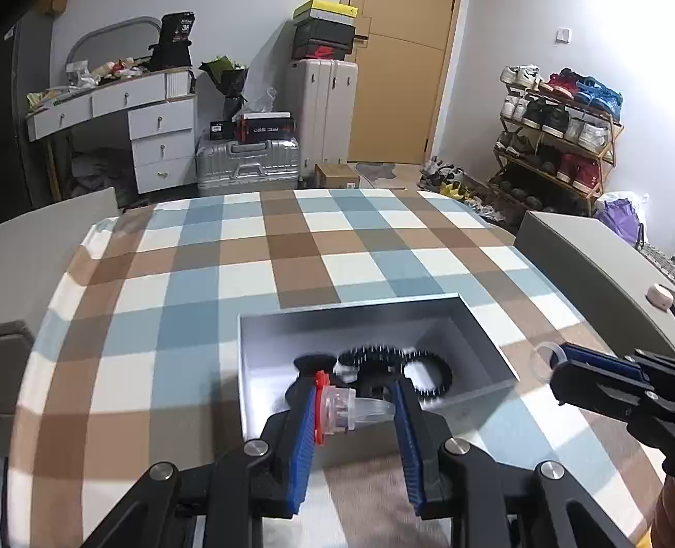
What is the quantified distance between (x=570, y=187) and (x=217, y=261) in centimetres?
148.8

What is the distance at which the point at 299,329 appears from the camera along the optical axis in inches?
9.16

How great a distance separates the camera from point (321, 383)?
0.375 ft

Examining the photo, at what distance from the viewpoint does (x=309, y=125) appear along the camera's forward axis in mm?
1505

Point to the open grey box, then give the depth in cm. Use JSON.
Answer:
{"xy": [478, 329], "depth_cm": 22.9}

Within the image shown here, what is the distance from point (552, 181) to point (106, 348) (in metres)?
1.704

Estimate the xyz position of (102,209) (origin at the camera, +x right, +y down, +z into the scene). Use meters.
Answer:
(-0.398, -0.122, 0.424)

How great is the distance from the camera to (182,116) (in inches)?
50.67

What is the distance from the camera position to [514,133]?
1.444 m

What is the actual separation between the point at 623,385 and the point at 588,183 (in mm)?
1489

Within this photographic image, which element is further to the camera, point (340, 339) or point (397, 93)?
point (397, 93)

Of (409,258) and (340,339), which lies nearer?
(340,339)

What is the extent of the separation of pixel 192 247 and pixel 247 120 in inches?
42.05

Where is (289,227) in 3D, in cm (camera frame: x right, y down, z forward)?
(-7.0, -6.8, 45.4)

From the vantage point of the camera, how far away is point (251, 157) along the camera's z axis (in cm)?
131.4

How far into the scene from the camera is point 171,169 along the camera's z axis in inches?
55.86

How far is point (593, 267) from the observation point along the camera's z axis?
39.3 centimetres

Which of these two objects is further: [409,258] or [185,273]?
[409,258]
